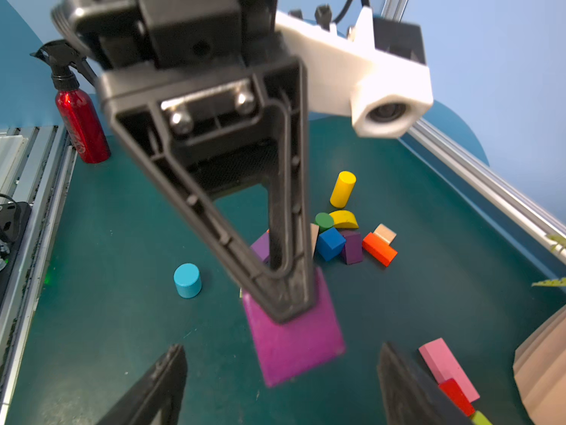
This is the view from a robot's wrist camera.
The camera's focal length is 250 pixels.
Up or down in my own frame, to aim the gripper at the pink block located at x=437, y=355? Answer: down
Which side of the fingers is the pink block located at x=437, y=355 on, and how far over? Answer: 19.1 cm right
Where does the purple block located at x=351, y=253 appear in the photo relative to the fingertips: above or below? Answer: above
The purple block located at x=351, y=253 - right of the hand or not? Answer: yes
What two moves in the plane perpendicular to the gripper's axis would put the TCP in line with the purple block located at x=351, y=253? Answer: 11.1 cm right; 13.8 cm down
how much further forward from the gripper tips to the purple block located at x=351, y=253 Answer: approx. 26.5 cm
